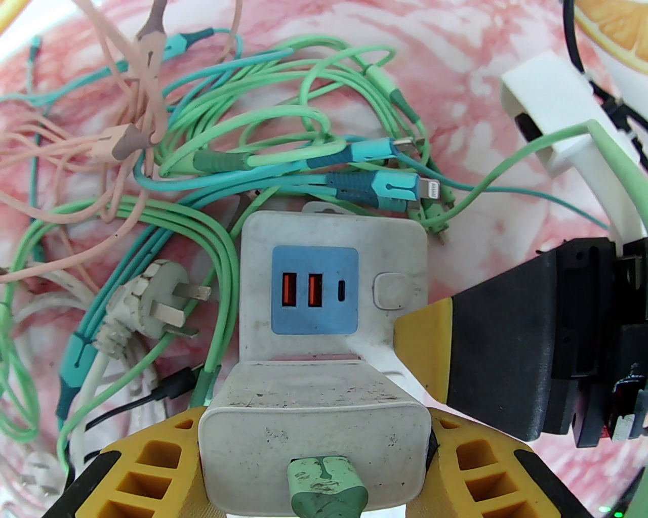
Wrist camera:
<question>From where this photo was taken, how far away is point column 480, row 147? Measure in centimetres.</question>
<answer>19.0 cm</answer>
<question>distance camera point column 600, row 286
Measure in centimetres.</question>
<answer>7.2 cm</answer>
<question>Say which is nearer to the lens: point column 211, row 455 or point column 374, row 380.</question>
<answer>point column 211, row 455</answer>
<question>Guess how far point column 271, row 268 is from the lens. Measure in centimetres.</question>
<answer>12.9 cm</answer>
<question>Tell me the distance from the viewpoint to point column 47, row 147. Measure in centimetres.</question>
<answer>14.0 cm</answer>
<question>What's the camera's distance to point column 76, row 251? Measure in centimetres.</question>
<answer>14.3 cm</answer>
